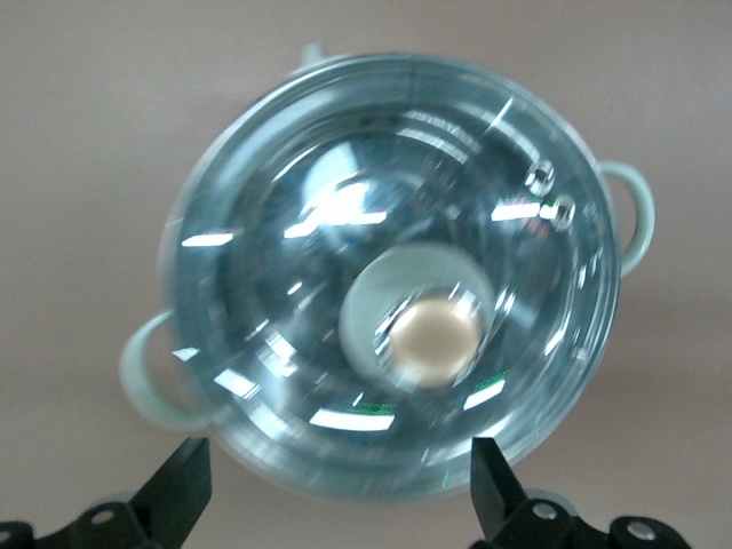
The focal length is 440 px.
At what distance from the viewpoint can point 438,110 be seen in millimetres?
227

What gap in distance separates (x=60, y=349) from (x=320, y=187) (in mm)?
265

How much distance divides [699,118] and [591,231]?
225 millimetres

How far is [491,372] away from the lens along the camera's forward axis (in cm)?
26.1

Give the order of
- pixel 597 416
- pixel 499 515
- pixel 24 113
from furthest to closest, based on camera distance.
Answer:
pixel 597 416, pixel 24 113, pixel 499 515

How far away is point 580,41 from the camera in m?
0.34

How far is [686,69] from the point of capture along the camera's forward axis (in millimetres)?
355

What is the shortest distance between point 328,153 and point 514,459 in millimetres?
204

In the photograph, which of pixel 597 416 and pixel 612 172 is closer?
pixel 612 172

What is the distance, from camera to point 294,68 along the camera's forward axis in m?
0.32

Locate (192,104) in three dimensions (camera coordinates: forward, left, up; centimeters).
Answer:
(31.8, 12.8, 12.6)

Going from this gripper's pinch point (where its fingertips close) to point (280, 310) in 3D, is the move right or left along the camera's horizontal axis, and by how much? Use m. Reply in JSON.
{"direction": "left", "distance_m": 0.041}

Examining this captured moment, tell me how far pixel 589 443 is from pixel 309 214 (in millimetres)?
368

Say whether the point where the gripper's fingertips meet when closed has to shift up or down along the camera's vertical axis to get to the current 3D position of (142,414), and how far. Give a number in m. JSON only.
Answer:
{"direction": "down", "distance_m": 0.051}

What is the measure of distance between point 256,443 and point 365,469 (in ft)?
0.21

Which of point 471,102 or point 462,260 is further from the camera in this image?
point 471,102

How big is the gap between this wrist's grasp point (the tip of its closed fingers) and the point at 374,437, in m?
0.10

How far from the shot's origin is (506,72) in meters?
0.34

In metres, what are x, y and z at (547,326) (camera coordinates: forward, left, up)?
(0.258, -0.104, -0.028)

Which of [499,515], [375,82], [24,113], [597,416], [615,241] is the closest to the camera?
[499,515]

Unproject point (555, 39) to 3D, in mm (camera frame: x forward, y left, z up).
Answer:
(338, -143, 184)

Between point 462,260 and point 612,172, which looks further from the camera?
point 612,172

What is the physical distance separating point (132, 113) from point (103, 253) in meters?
0.11

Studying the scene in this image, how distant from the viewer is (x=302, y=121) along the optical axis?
21.5 cm

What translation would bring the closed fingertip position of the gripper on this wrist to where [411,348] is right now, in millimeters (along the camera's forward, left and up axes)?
(17, -27, 34)

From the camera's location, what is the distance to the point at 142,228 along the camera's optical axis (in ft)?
1.10

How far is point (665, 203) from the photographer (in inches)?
15.00
